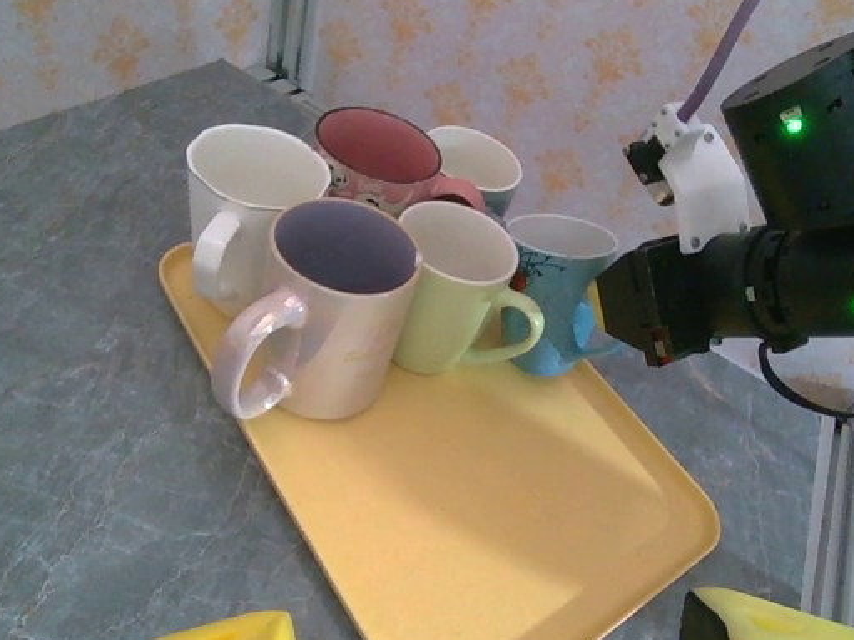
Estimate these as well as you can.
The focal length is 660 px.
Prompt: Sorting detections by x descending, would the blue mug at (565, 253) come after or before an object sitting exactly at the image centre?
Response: Before

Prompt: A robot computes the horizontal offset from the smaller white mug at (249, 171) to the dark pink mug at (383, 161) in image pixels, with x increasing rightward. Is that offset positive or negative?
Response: Positive

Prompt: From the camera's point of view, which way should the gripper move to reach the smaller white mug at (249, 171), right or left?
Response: Left

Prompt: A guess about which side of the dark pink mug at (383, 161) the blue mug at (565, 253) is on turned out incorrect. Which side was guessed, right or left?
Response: Left

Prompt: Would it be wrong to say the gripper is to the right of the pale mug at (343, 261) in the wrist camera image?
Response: No

